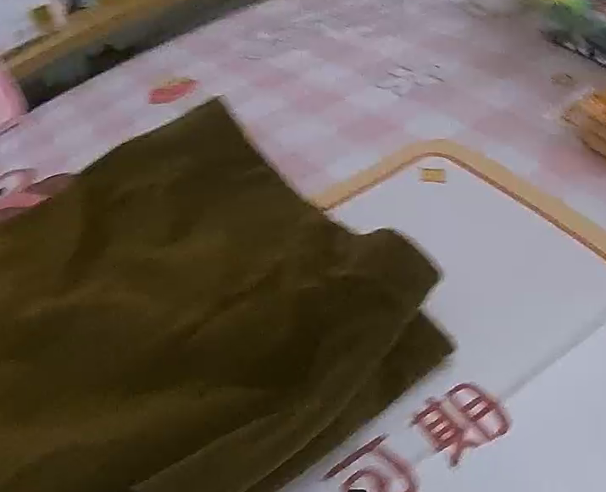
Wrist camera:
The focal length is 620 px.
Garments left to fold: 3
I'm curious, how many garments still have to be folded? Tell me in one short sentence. There are 3 garments left to fold.
How far do you reckon pixel (x=109, y=2) is from the spot at (x=21, y=347)? Report lengths in cm. Just the number. 42.5
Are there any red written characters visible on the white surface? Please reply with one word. Yes
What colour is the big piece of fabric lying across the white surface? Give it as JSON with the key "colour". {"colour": "dark olive brown"}
How far would I have to move to get from pixel (x=309, y=309) to pixel (x=582, y=124) in a straight line? Report lengths in cm. Just the number. 17.4
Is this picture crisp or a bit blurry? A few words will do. A bit blurry
